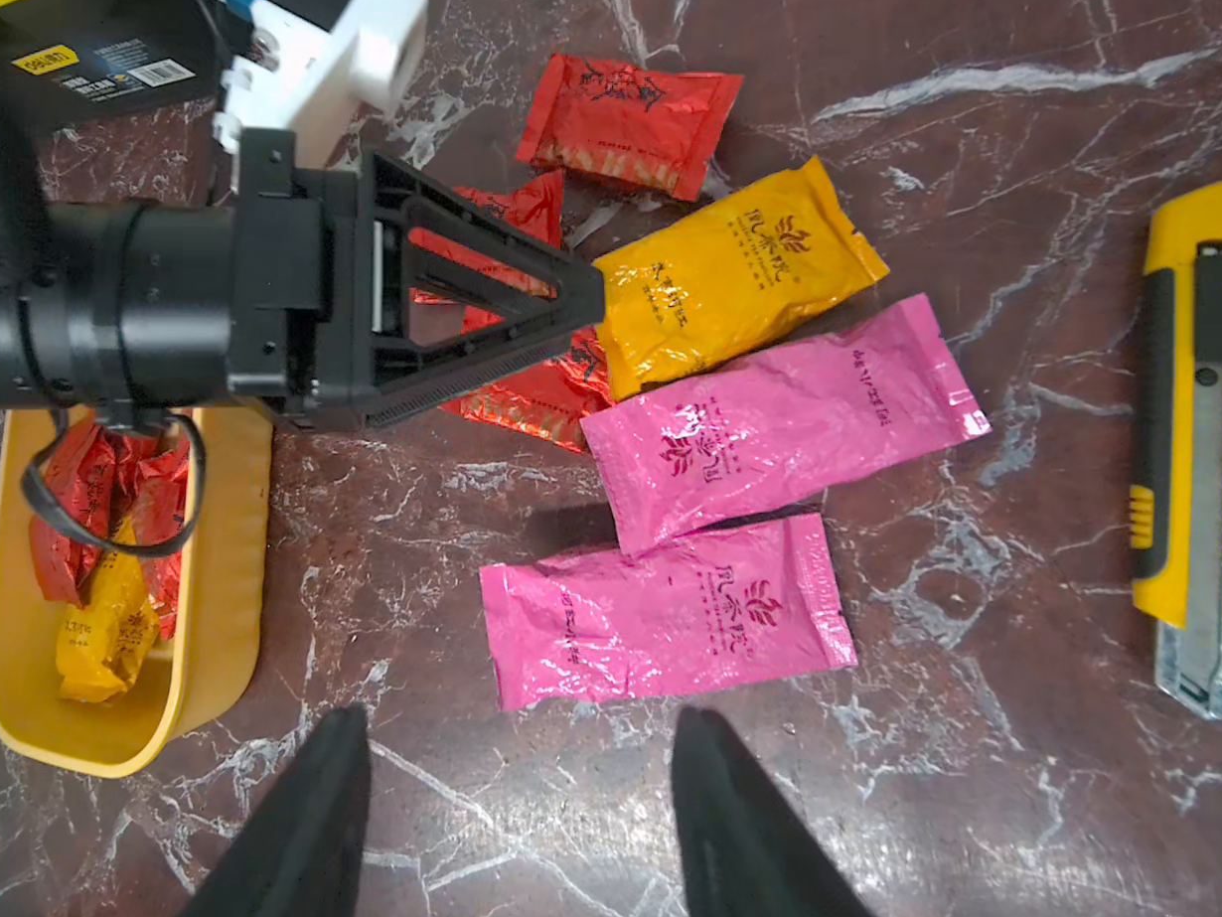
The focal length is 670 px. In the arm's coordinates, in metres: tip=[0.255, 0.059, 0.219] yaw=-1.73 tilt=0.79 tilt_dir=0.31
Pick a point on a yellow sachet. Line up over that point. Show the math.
Yellow sachet: at (714, 284)
Spot straight below the gripper: (713, 605)
Gap right in the picture: about 0.009 m
Gap up in the picture: about 0.117 m
Picture right, in the arm's axes = (cos(yaw), sin(yaw)) = (cos(-1.73), sin(-1.73)) = (-0.159, -0.987)
Picture up, in the arm's axes = (-sin(yaw), cos(yaw)) = (0.987, -0.159)
Move = gap right * picture right + gap up * picture up = 0.009 * (-0.159, -0.987) + 0.117 * (0.987, -0.159) = (0.114, -0.027) m
New position = tip + move = (0.255, 0.059) + (0.114, -0.027) = (0.369, 0.032) m
Length of the move = sqrt(0.114^2 + (-0.027)^2) = 0.117 m
Lined up before the move (within 0.02 m)? 0.117 >= 0.02, so no
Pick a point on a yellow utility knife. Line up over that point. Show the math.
Yellow utility knife: at (1218, 297)
Spot straight below the gripper: (713, 605)
Gap right in the picture: about 0.163 m
Gap up in the picture: about 0.097 m
Picture right, in the arm's axes = (cos(yaw), sin(yaw)) = (cos(-1.73), sin(-1.73)) = (-0.159, -0.987)
Picture up, in the arm's axes = (-sin(yaw), cos(yaw)) = (0.987, -0.159)
Move = gap right * picture right + gap up * picture up = 0.163 * (-0.159, -0.987) + 0.097 * (0.987, -0.159) = (0.070, -0.176) m
New position = tip + move = (0.255, 0.059) + (0.070, -0.176) = (0.325, -0.117) m
Length of the move = sqrt(0.070^2 + (-0.176)^2) = 0.189 m
Lined up before the move (within 0.02 m)? 0.189 >= 0.02, so no
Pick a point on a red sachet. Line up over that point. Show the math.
Red sachet: at (622, 123)
Spot straight below the gripper: (713, 605)
Gap right in the picture: about -0.028 m
Gap up in the picture: about 0.195 m
Picture right, in the arm's axes = (cos(yaw), sin(yaw)) = (cos(-1.73), sin(-1.73)) = (-0.159, -0.987)
Picture up, in the arm's axes = (-sin(yaw), cos(yaw)) = (0.987, -0.159)
Move = gap right * picture right + gap up * picture up = -0.028 * (-0.159, -0.987) + 0.195 * (0.987, -0.159) = (0.197, -0.003) m
New position = tip + move = (0.255, 0.059) + (0.197, -0.003) = (0.452, 0.056) m
Length of the move = sqrt(0.197^2 + (-0.003)^2) = 0.197 m
Lined up before the move (within 0.02 m)? 0.197 >= 0.02, so no
